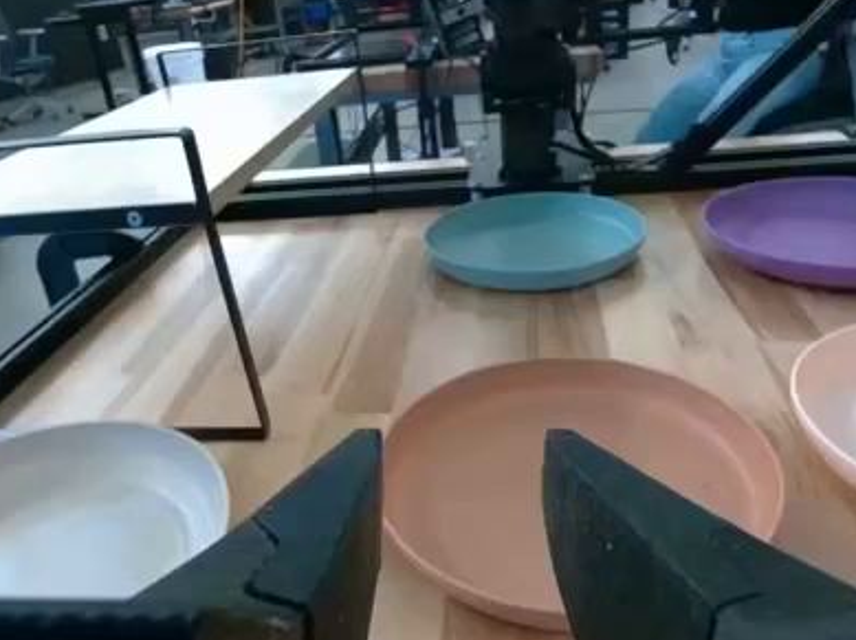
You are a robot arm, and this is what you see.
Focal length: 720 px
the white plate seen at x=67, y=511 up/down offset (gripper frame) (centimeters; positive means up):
-15.7
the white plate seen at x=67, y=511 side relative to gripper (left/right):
left
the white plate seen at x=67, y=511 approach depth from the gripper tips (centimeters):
22.2
